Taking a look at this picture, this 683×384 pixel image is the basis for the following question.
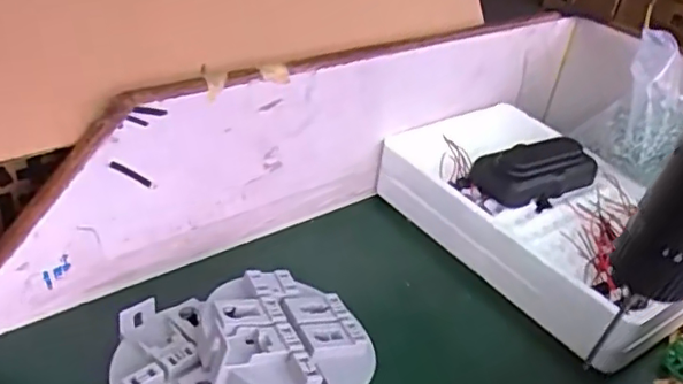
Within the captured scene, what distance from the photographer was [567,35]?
0.646m

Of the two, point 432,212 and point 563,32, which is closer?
point 432,212

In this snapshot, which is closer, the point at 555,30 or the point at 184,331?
the point at 184,331

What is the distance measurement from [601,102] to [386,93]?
22.1 cm

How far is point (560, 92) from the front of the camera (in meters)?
0.676

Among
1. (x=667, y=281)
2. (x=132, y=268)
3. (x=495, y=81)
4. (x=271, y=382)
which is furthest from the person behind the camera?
(x=495, y=81)

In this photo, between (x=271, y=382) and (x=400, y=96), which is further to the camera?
(x=400, y=96)

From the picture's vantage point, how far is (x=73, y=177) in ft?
1.195

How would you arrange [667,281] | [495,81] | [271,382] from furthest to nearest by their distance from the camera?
[495,81] > [271,382] > [667,281]

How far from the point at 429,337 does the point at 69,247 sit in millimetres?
237

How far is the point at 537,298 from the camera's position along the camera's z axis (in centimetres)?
45.2

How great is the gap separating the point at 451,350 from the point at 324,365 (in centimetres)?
11.6

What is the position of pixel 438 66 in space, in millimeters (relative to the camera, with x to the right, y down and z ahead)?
(77, -100, 530)

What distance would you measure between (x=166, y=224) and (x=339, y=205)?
0.159 meters

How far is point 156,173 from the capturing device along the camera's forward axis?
0.401m

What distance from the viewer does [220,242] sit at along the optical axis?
0.471 metres

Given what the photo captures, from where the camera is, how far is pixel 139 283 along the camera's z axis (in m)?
0.437

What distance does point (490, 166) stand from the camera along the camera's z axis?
506 millimetres

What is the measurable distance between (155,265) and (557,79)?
0.442 meters

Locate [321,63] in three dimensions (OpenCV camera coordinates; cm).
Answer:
(-1.4, -8.8, 45.8)

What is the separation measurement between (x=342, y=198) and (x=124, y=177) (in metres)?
0.199

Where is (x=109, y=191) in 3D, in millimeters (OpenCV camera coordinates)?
(-134, 0, 384)

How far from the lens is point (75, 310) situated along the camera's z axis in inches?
16.28
